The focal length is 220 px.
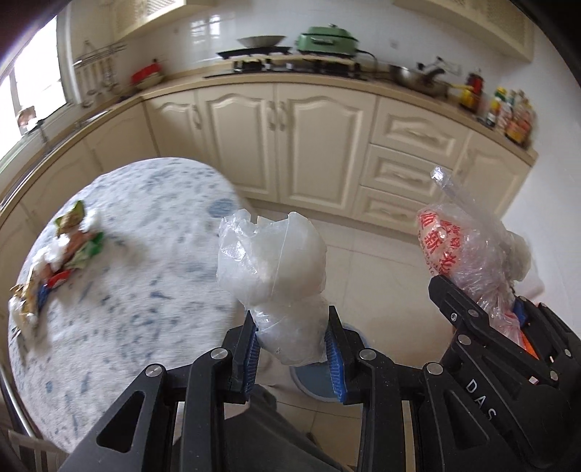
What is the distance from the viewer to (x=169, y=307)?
218 mm

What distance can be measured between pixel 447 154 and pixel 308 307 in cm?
103.7

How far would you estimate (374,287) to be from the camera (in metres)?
1.028

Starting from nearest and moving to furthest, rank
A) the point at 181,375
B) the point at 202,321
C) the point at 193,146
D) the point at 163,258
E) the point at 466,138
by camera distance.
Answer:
the point at 181,375, the point at 202,321, the point at 163,258, the point at 466,138, the point at 193,146

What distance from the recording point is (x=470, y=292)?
94 millimetres

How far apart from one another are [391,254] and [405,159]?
52.1 centimetres

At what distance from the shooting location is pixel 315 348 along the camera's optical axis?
0.315 feet

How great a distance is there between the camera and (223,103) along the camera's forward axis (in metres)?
0.855

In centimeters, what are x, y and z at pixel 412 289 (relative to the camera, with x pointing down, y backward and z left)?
(18.2, -101.6, -61.6)

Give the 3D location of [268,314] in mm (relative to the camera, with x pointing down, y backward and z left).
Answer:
(25, -91, 10)

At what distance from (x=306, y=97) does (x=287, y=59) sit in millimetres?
304

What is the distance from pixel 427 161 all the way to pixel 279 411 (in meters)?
1.197

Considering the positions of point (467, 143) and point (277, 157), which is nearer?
point (467, 143)

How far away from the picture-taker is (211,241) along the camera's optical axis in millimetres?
274

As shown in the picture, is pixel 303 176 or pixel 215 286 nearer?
pixel 215 286

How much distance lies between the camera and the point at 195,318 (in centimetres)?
21.3

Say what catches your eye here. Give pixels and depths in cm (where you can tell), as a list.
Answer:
- wok [261,41]
- milky white plastic bag [272,251]: 8.8 cm
- green cooker [327,38]
- round table [145,254]: 26.1 cm

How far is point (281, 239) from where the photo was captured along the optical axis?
89 millimetres
